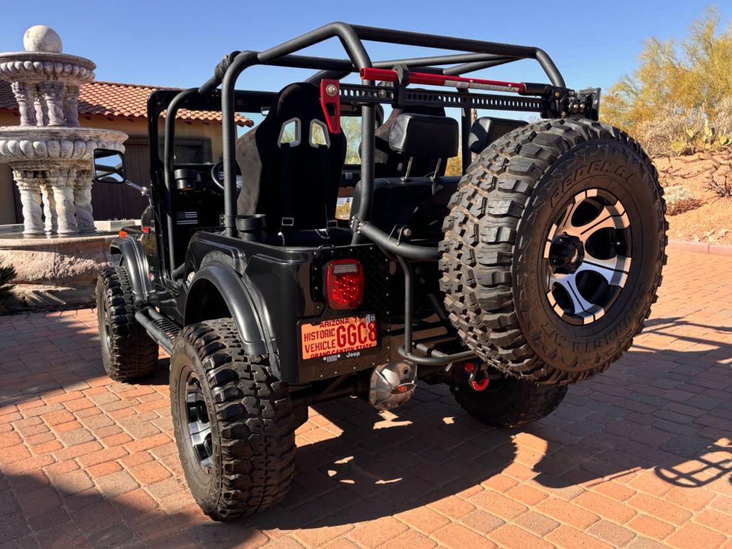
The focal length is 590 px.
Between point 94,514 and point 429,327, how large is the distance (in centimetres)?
187

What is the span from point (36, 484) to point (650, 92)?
27.6 m

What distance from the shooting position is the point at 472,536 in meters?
2.67

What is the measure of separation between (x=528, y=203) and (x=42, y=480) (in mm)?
2946

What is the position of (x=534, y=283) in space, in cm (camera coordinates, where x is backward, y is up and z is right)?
(-209, -3, 60)

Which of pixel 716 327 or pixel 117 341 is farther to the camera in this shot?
pixel 716 327

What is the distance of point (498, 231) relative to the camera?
6.63ft

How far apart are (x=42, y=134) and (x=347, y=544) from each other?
771cm

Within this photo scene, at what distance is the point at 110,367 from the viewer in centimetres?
476

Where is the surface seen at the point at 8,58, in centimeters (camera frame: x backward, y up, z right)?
(-860, 313, -517)

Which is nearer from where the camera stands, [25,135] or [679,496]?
[679,496]

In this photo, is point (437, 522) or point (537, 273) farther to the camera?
point (437, 522)

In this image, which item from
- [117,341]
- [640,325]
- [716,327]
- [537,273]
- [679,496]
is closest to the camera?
[537,273]

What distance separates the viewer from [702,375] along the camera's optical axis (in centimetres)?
464

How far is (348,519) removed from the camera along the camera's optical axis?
9.26 ft

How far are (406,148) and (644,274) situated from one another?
1.12 metres

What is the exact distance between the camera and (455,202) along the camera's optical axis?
219 cm

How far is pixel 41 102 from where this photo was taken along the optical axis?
30.3 feet

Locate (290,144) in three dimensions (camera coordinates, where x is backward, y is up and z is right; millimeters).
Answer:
(-2931, 645, -375)

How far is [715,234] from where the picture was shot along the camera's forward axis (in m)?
11.4

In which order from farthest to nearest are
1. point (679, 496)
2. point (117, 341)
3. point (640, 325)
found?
point (117, 341) > point (679, 496) > point (640, 325)

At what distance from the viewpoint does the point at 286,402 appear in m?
2.60

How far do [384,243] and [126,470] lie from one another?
213 centimetres
